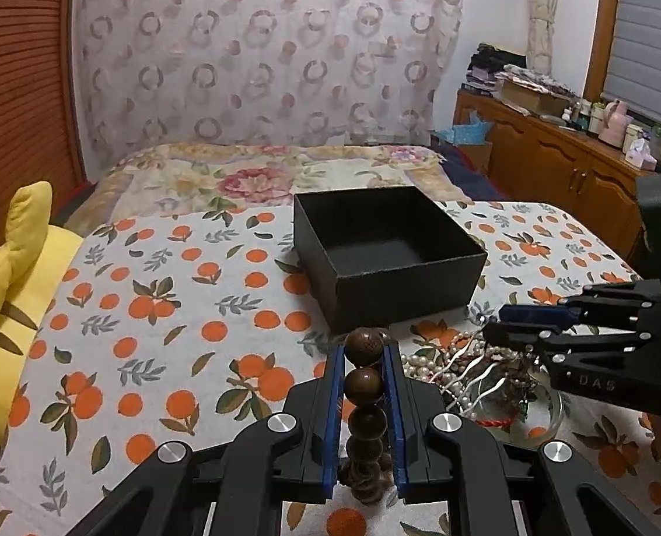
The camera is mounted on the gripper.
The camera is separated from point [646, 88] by 1.12 meters.
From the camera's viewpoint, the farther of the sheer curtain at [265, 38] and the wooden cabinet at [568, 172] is the sheer curtain.
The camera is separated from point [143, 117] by 1.78 meters.
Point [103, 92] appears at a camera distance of 1.61 meters.
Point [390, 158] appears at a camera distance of 1.41 meters.
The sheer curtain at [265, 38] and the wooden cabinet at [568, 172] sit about 1.73 meters from each other.
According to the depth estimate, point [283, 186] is 1.14 meters from the camera.
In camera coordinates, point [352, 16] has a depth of 1.70 meters.
